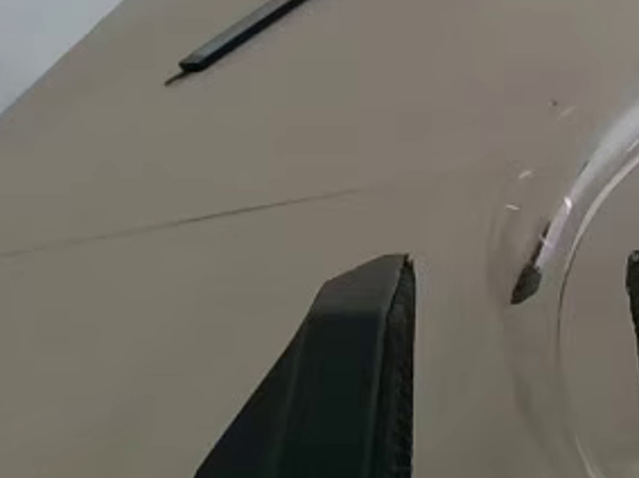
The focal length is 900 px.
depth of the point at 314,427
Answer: 6.6 centimeters
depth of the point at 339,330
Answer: 7.6 centimeters
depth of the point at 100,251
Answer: 29.5 centimeters
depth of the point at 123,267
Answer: 27.9 centimeters
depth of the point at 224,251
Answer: 26.3 centimeters
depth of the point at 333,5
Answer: 45.0 centimeters
